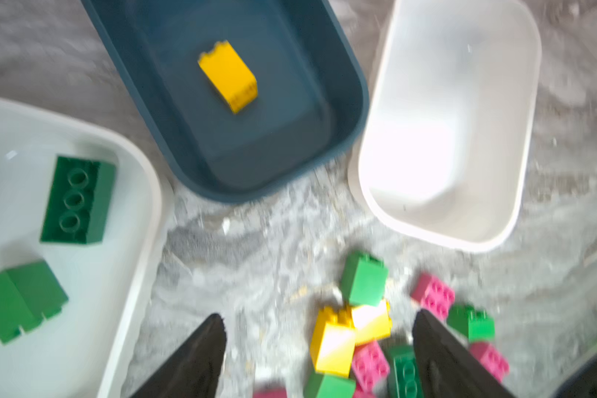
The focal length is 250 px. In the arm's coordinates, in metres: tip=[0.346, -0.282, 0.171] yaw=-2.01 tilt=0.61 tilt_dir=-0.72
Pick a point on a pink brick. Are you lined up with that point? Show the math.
Pink brick: pixel (371, 366)
Spot straight below the gripper: (284, 258)
Offset right in the picture ≈ 0.084 m
Offset up in the picture ≈ -0.096 m
Picture right, in the arm's axes = (cos(yaw), sin(yaw)) = (cos(-2.01), sin(-2.01)) = (-0.425, -0.905)
Picture up, in the arm's axes = (-sin(yaw), cos(yaw)) = (0.905, -0.425)
Move = offset right × picture right + offset up × picture up = 0.084 × (-0.425, -0.905) + (-0.096) × (0.905, -0.425) = (-0.123, -0.035) m
Target = tip + move = (0.346, -0.282) + (-0.123, -0.035) = (0.223, -0.317) m
Distance to move = √((-0.123)² + (-0.035)²) = 0.128 m
Lined up (within 0.02 m)? 0.128 ≥ 0.02, so no
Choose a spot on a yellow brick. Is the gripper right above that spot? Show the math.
Yellow brick: pixel (223, 67)
Spot straight below the gripper: (284, 258)
Offset right in the picture ≈ -0.057 m
Offset up in the picture ≈ 0.159 m
Picture right, in the arm's axes = (cos(yaw), sin(yaw)) = (cos(-2.01), sin(-2.01)) = (-0.425, -0.905)
Picture up, in the arm's axes = (-sin(yaw), cos(yaw)) = (0.905, -0.425)
Move = offset right × picture right + offset up × picture up = -0.057 × (-0.425, -0.905) + 0.159 × (0.905, -0.425) = (0.168, -0.016) m
Target = tip + move = (0.346, -0.282) + (0.168, -0.016) = (0.514, -0.298) m
Distance to move = √(0.168² + (-0.016)²) = 0.169 m
Lined up (within 0.02 m)? 0.169 ≥ 0.02, so no
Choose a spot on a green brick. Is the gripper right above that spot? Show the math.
Green brick: pixel (83, 179)
Spot straight below the gripper: (284, 258)
Offset right in the picture ≈ -0.163 m
Offset up in the picture ≈ 0.067 m
Picture right, in the arm's axes = (cos(yaw), sin(yaw)) = (cos(-2.01), sin(-2.01)) = (-0.425, -0.905)
Picture up, in the arm's axes = (-sin(yaw), cos(yaw)) = (0.905, -0.425)
Move = offset right × picture right + offset up × picture up = -0.163 × (-0.425, -0.905) + 0.067 × (0.905, -0.425) = (0.130, 0.119) m
Target = tip + move = (0.346, -0.282) + (0.130, 0.119) = (0.476, -0.163) m
Distance to move = √(0.130² + 0.119²) = 0.176 m
Lined up (within 0.02 m)? 0.176 ≥ 0.02, so no
